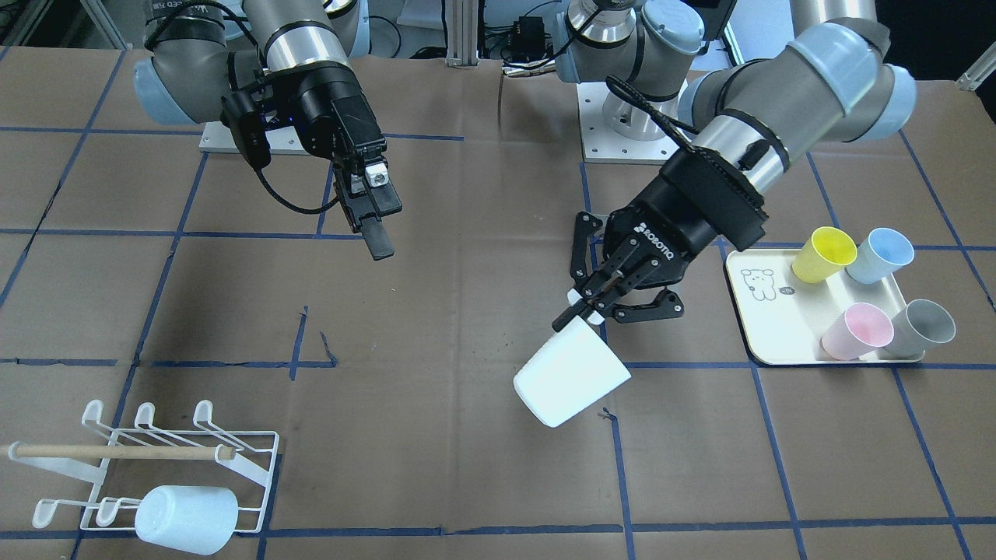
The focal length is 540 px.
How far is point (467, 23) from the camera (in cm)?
110.3
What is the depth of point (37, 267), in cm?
90.2
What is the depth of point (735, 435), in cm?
82.3
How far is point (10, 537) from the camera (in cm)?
70.2
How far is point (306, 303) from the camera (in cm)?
89.9
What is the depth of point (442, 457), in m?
0.781
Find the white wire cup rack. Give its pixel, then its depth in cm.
(135, 463), 75.2 cm
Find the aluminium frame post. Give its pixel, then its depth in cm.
(461, 15), 109.0 cm
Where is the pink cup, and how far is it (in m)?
(864, 328), 0.873 m
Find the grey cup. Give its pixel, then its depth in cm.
(921, 324), 88.0 cm
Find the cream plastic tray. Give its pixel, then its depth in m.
(784, 319), 0.920 m
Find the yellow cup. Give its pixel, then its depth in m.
(827, 251), 0.937 m
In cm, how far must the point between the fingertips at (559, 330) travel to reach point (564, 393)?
5.8
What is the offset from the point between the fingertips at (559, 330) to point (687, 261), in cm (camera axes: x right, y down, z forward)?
10.7, -6.1, -2.2
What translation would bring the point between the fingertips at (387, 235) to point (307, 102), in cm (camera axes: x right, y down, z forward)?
-7.2, -12.1, -0.4
